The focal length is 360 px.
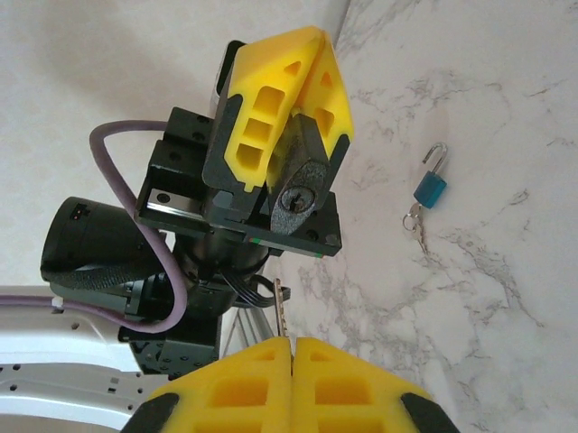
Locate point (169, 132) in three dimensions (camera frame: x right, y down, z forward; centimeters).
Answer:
(-6.0, -4.4, 17.9)

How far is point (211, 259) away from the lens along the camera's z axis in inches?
7.62

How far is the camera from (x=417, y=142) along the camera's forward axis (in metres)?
0.335

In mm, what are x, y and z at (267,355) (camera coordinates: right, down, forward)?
(-5, 31, 81)

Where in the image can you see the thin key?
(284, 311)

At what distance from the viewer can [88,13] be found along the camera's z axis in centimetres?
57.3

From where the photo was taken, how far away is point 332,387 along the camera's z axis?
7.2 cm

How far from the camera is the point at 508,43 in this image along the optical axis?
0.263 meters

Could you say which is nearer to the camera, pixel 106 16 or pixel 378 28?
pixel 378 28

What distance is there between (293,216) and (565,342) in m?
0.164

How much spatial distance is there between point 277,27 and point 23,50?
42.5 centimetres

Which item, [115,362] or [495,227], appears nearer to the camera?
[495,227]

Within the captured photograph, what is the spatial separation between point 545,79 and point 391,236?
6.58 inches

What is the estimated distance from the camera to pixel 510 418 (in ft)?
0.632

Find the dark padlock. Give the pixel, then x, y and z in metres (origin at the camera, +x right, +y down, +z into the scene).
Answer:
(295, 195), at (0.002, -0.008, 0.111)

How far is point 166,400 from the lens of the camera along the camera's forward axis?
0.202ft

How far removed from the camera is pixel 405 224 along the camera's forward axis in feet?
1.053

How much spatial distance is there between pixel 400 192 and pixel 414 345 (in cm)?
14.1

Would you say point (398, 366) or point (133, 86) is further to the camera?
point (133, 86)
